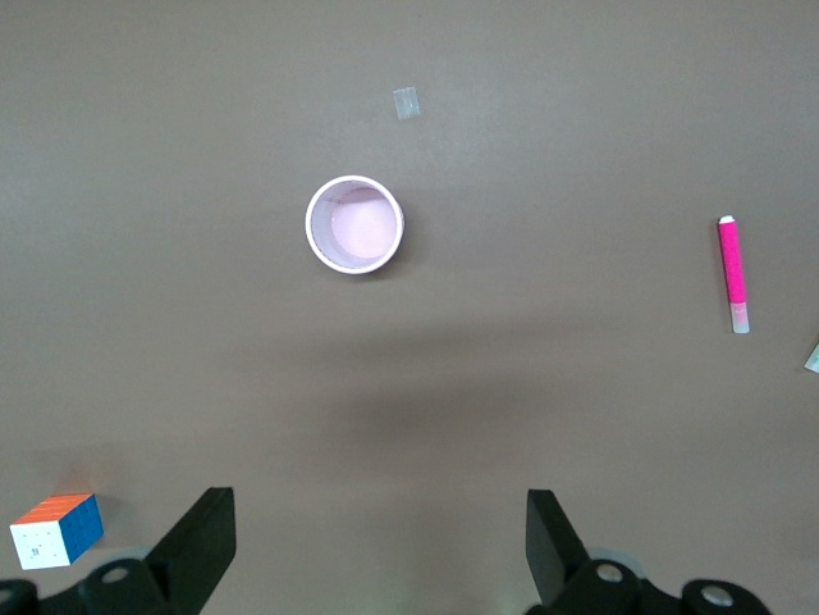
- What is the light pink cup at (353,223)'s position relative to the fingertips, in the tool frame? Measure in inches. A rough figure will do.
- 2 in to the left; 5 in up; 16 in forward.
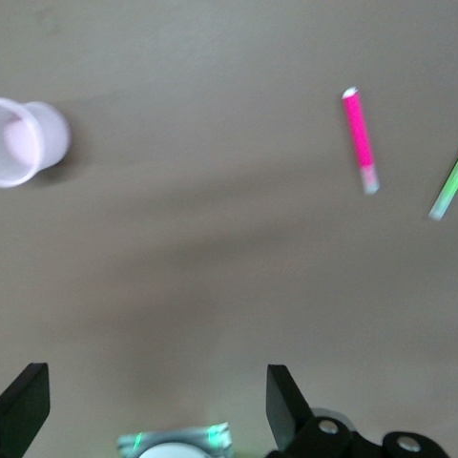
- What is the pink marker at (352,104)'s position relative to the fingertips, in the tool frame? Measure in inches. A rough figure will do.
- 8 in to the right; 8 in up; 12 in forward.
